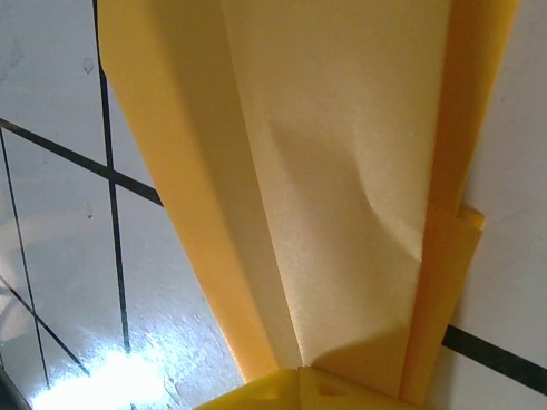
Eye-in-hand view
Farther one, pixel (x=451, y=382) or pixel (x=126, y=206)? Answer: pixel (x=126, y=206)
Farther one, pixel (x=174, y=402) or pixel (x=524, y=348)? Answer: pixel (x=174, y=402)
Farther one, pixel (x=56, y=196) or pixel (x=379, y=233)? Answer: pixel (x=56, y=196)
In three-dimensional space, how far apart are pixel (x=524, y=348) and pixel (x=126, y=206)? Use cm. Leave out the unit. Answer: 10.8
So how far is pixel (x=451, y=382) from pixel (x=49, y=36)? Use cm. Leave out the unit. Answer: 14.7
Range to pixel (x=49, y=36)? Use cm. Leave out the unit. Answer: 14.1
